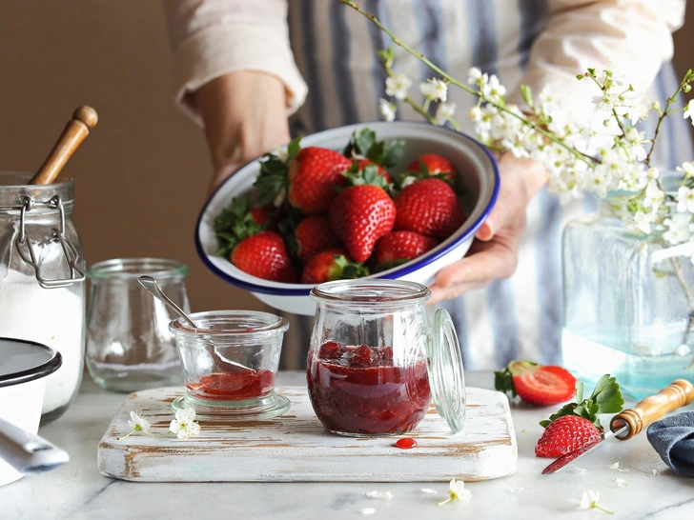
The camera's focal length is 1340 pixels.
(1) Depth to the metal utensil seen at <182, 314>, please. A rough figure will do.
Solution: 748 mm.
(2) how far away is the strawberry with green leaf seen at <580, 419> from the camera in this shot
A rough figure will do.
Solution: 705 mm.
(3) Between the white enamel bowl seen at <336, 139> and the strawberry with green leaf seen at <580, 419>, how far is it? A rough figure will do.
Solution: 329 mm.
(4) distance from camera to the glass jar lid seen at <446, 371>? A rough figure will do.
Solution: 690 mm.
(5) Quick one: the surface at <437, 367> or the surface at <276, 86>, which is farther out from the camera?
Solution: The surface at <276, 86>.
(6) Which lies at a shorter distance from the camera: the white enamel bowl or the surface at <412, 356>?
Solution: The surface at <412, 356>.
(7) the camera and the surface at <129, 281> more than 2000 mm apart? Yes or no?
Solution: No.
(8) What's the 3D distance the glass jar lid seen at <446, 371> to the metal utensil seen at <182, 314>? A rough figure will do.
Solution: 157 mm.
